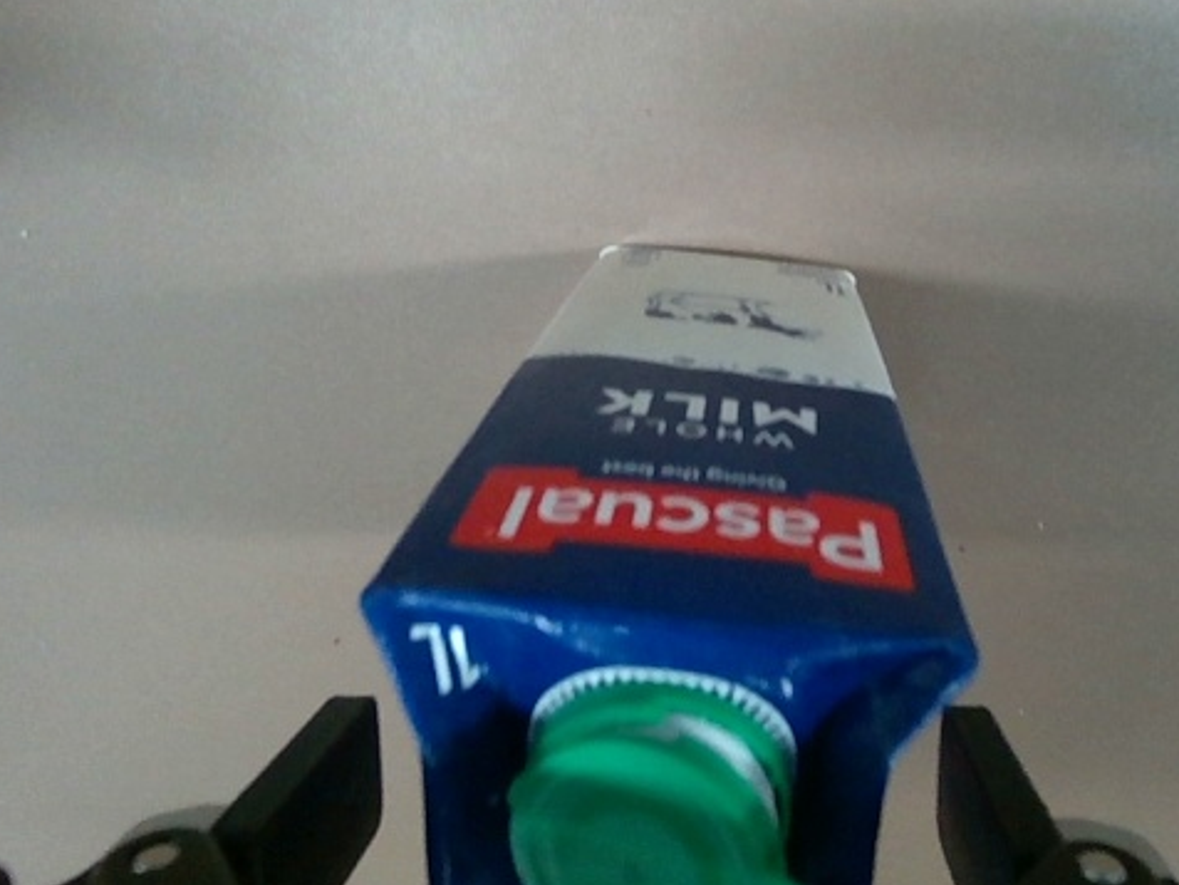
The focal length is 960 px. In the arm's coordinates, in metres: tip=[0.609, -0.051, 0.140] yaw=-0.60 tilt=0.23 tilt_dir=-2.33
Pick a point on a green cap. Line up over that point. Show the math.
Green cap: at (650, 799)
Spot straight below the gripper: (703, 450)
Offset right in the picture ~ 0.005 m (as if seen from straight overhead; perspective puts the point's pixel left of the landing spot)
Offset up in the picture ~ 0.040 m (as if seen from straight overhead; perspective puts the point's pixel below the landing spot)
Picture right, in the arm's axes = (cos(yaw), sin(yaw)) = (cos(-0.60), sin(-0.60)) = (0.825, -0.565)
Picture up, in the arm's axes = (-sin(yaw), cos(yaw)) = (0.565, 0.825)
Move = offset right * picture right + offset up * picture up = 0.005 * (0.825, -0.565) + 0.040 * (0.565, 0.825) = (0.027, 0.030) m
Goal = tip + move = (0.609, -0.051) + (0.027, 0.030) = (0.636, -0.021) m
Distance to move = sqrt(0.027**2 + 0.030**2) = 0.040 m
Lined up already (within 0.02 m)? 0.040 >= 0.02, so no
